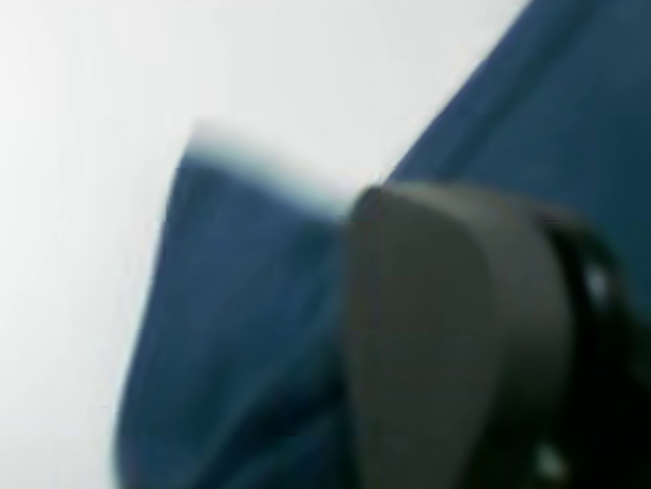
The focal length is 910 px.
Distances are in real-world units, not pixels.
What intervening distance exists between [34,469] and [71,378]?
0.054ft

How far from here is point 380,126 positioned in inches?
7.69

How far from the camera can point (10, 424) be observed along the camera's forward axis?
0.136m

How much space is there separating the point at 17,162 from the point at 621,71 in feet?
0.462

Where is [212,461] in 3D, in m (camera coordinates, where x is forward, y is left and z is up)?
(0.145, 0.018, -0.035)

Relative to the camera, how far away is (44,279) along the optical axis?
149 mm

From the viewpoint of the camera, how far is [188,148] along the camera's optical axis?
17.3cm

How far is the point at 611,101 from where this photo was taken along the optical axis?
0.226 metres

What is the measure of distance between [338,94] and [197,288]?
56 millimetres

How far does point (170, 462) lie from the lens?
14.3cm

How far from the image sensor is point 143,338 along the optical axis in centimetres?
15.2

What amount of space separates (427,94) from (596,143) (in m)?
0.040

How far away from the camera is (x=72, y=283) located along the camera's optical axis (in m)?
0.151

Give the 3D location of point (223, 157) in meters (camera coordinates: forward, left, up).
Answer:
(0.175, 0.020, 0.017)

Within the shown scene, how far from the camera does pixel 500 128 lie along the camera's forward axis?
0.211m

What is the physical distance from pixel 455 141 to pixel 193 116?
56 millimetres

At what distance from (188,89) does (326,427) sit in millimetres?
71

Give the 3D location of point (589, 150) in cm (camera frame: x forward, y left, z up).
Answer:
(21.8, -5.3, 2.0)
